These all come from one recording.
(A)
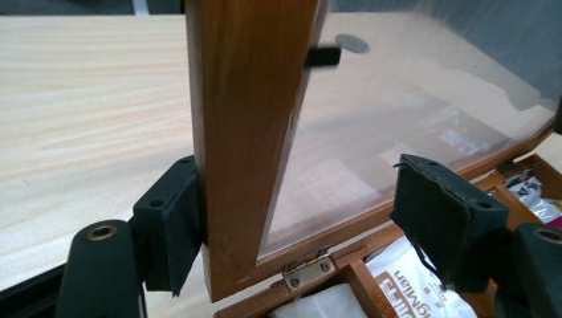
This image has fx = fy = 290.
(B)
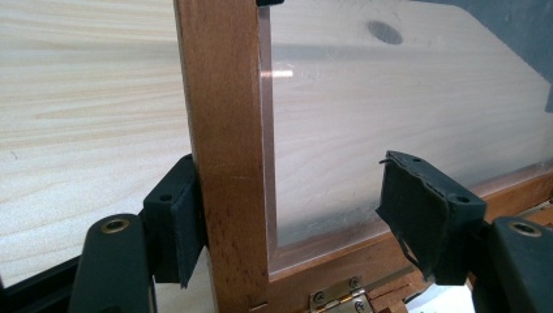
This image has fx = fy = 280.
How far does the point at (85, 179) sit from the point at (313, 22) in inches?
10.7 inches.
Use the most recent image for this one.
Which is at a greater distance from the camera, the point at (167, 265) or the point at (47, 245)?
The point at (47, 245).
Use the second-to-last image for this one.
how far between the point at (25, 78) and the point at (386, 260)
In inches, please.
11.5 inches.
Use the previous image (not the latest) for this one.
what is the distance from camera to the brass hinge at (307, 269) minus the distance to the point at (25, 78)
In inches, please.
-3.9 inches.
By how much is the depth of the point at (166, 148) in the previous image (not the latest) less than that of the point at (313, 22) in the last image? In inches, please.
4.1 inches.
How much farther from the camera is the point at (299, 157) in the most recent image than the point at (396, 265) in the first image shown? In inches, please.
1.9 inches.
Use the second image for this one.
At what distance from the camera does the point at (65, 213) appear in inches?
5.5 inches.
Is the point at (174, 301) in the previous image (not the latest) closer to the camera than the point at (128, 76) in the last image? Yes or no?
Yes.
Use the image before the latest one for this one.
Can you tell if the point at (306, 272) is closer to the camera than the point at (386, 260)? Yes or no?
Yes.
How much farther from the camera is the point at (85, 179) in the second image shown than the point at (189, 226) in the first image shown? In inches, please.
3.0 inches.
